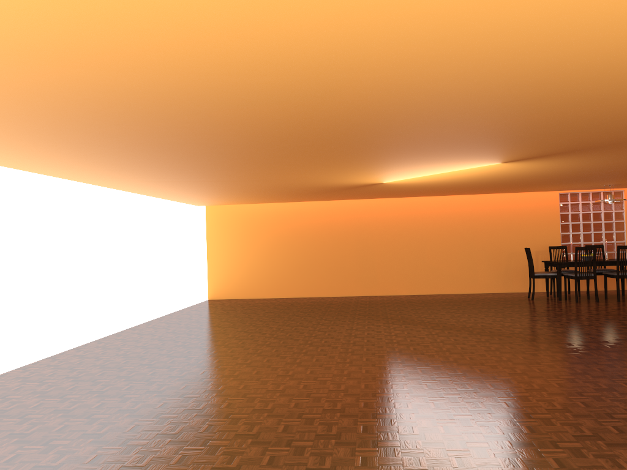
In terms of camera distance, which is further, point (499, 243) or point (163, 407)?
point (499, 243)

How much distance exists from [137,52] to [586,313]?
6448 mm

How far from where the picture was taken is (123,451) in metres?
2.65

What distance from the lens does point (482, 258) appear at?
9.56 metres

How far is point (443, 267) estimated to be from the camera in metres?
9.63

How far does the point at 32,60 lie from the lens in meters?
2.06

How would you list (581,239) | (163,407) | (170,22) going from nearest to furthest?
(170,22) → (163,407) → (581,239)

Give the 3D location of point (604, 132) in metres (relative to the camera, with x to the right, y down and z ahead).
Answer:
(2.10, -0.74, 3.93)

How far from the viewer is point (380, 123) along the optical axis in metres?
3.37

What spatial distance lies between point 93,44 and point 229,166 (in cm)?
304

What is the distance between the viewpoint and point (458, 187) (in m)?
7.82

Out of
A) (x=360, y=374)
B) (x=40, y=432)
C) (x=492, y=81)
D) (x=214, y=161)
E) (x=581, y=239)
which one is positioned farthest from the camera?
(x=581, y=239)

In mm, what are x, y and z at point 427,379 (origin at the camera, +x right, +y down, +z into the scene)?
(800, 1015, 3822)

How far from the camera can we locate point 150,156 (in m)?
4.29

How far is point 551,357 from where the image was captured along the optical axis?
14.3ft

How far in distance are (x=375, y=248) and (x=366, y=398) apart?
6.46 meters

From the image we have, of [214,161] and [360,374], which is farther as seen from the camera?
[214,161]

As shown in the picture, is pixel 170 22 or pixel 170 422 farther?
pixel 170 422

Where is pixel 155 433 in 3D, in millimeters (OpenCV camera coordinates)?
(-842, 1057, 2888)

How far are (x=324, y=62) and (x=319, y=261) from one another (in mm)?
7758

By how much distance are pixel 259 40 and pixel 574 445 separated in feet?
7.45

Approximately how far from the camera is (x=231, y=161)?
4714 millimetres

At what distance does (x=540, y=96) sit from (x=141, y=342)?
4.55 m
